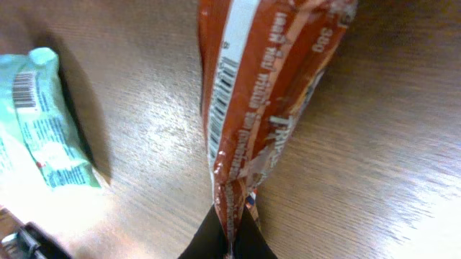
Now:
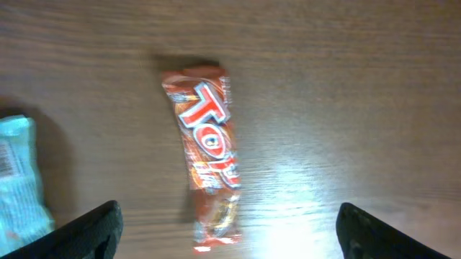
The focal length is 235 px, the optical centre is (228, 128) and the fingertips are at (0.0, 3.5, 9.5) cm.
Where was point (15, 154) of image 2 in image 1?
[37, 86]
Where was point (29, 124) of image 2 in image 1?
[53, 57]
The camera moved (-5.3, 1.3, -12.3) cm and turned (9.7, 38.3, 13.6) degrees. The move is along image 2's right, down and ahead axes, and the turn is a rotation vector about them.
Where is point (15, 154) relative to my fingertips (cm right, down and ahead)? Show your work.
Match in image 1: (37, 86)
Lens distortion: small
Corrected for the turn = (37, 86) rotated by (-9.7, -38.3, -13.6) degrees = (-848, 292)
Disparity in x = -848 − 15 = -863 px
Pixels from centre = -848 − 228 = -1076 px
Depth = (focal length × move right − pixels from centre × move ahead) ÷ disparity = (235 × (-5.3) − (-1076) × (-12.3)) ÷ (-863) = (-1245.5 − 13234.8) ÷ (-863) = -14480.3 ÷ (-863) = 16.8 cm
Right of the camera ≈ -15.5 cm
Down from the camera ≈ 1.9 cm
Offset = (right, down, depth) − fingertips = (-15.5, 1.9, 16.8) − (0.0, 3.5, 9.5) = (-15.5, -1.6, 7.3) cm
Between the fingers? no
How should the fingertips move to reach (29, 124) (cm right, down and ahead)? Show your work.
Match in image 1: (53, 57)
Lens distortion: small
Corrected for the turn = (53, 57) rotated by (-9.7, -38.3, -13.6) degrees = (-662, 172)
Disparity in x = -662 − 29 = -691 px
Pixels from centre = -662 − 228 = -890 px
Depth = (focal length × move right − pixels from centre × move ahead) ÷ disparity = (235 × (-5.3) − (-890) × (-12.3)) ÷ (-691) = (-1245.5 − 10947) ÷ (-691) = -12192.5 ÷ (-691) = 17.6 cm
Right of the camera ≈ -15.1 cm
Down from the camera ≈ -0.3 cm
Offset = (right, down, depth) − fingertips = (-15.1, -0.3, 17.6) − (0.0, 3.5, 9.5) = (-15.1, -3.8, 8.1) cm
Between the fingers? no
